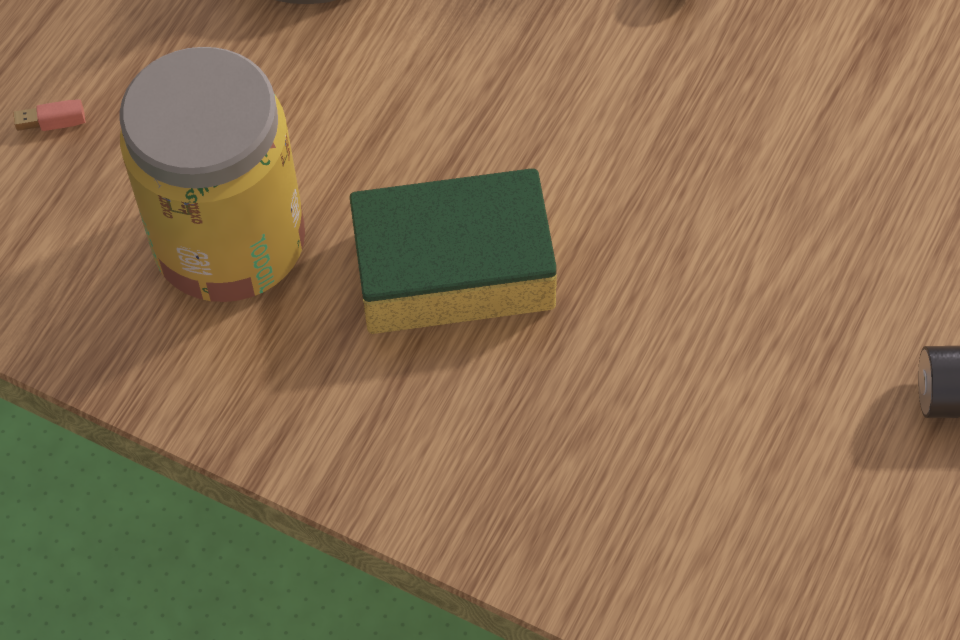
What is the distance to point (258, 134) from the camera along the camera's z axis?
88.5 cm

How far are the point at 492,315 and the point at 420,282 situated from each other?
1.83 inches

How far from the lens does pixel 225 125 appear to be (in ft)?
2.913

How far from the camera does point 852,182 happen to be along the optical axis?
1000 millimetres

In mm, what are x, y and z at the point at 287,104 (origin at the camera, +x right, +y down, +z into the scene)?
(-98, -110, 1031)

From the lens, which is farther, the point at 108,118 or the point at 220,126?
the point at 108,118

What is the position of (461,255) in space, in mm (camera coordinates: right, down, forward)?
(-9, -30, 941)

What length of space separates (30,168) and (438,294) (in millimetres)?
229

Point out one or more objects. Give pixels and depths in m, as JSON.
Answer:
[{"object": "sponge", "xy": [453, 250], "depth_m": 0.942}]

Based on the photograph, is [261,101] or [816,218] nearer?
[261,101]

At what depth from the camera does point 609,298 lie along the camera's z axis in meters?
0.970

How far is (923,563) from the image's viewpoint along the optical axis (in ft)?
2.951

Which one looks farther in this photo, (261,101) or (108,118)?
(108,118)

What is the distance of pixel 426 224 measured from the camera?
37.39 inches

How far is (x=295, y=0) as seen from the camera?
1.056 m

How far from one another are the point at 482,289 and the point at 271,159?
117 millimetres

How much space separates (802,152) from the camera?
101.0cm

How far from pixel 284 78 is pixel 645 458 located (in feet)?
0.920
